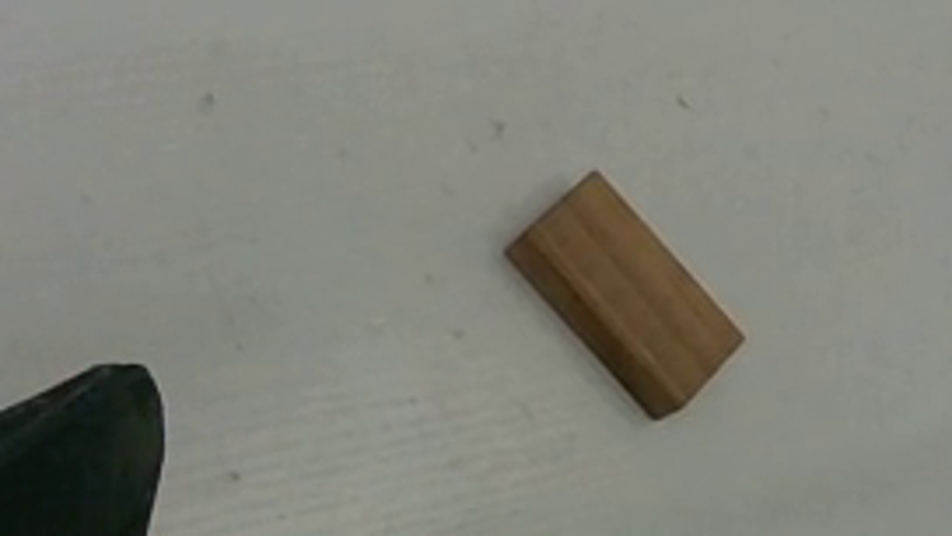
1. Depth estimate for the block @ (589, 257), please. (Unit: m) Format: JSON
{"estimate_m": 0.349}
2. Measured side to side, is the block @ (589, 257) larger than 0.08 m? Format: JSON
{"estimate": false}
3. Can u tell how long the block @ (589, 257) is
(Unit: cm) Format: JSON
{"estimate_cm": 5.9}
